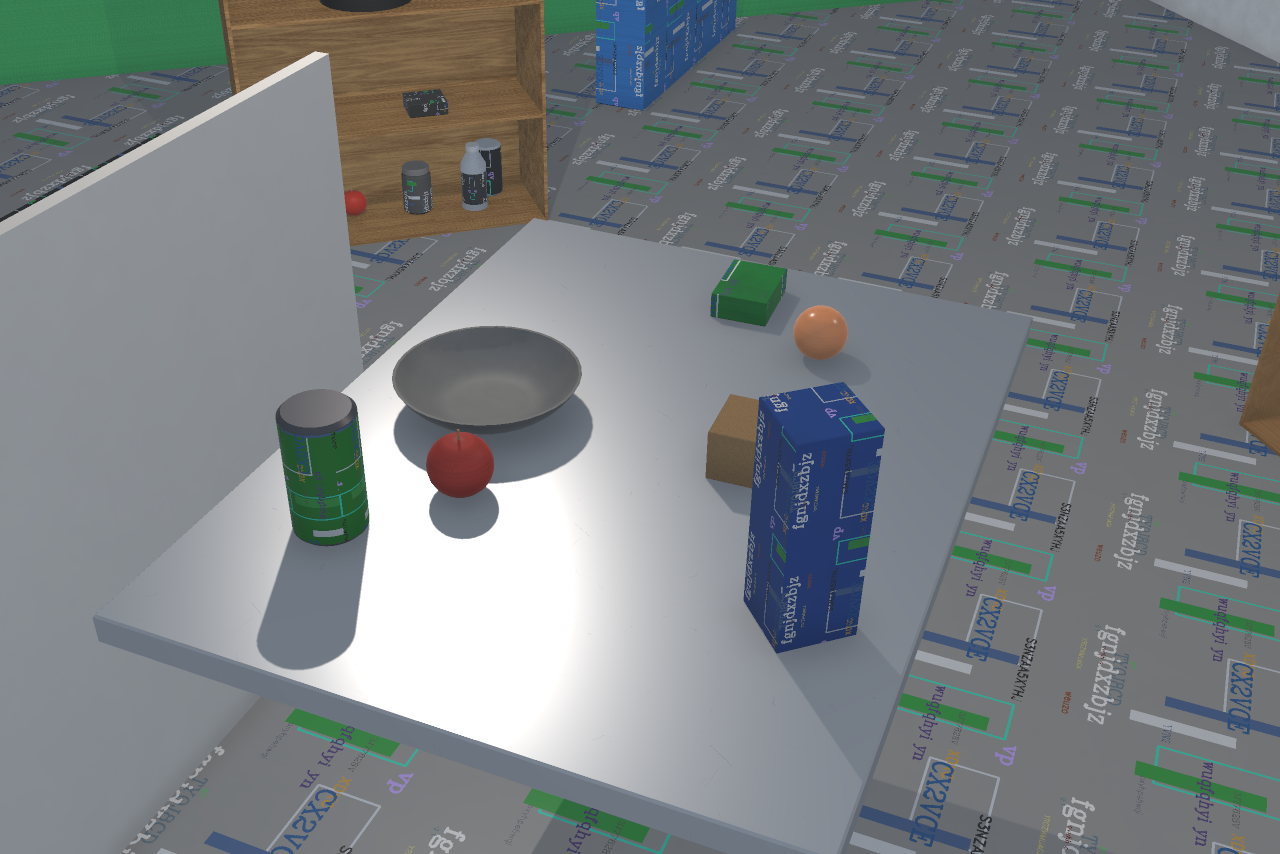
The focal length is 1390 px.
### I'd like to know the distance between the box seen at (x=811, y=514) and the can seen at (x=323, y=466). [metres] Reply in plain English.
I get 0.40 m.

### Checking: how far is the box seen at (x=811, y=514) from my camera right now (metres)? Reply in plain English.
Looks like 1.02 m.

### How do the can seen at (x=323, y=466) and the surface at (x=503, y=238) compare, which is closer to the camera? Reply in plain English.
The can seen at (x=323, y=466) sits closer.

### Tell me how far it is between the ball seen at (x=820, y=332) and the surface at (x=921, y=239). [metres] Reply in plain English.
Estimated: 1.82 m.

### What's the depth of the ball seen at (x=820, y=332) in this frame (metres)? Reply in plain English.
The depth is 1.42 m.

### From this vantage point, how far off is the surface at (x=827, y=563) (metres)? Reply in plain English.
Close to 1.05 m.

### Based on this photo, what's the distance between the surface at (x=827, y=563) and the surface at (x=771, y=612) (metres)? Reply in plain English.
Close to 0.06 m.

